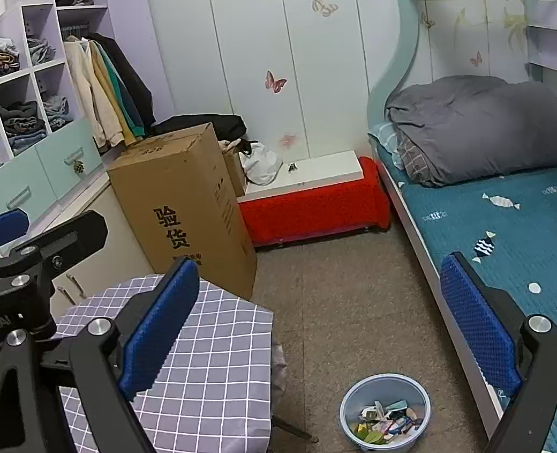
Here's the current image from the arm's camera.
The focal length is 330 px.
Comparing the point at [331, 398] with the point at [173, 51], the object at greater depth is the point at [173, 51].
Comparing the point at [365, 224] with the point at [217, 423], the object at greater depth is the point at [365, 224].
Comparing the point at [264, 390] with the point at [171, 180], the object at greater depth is the point at [171, 180].
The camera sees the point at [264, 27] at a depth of 154 cm.
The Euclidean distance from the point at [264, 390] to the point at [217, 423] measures 10 cm.
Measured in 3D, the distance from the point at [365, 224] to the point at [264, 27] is 122 cm.
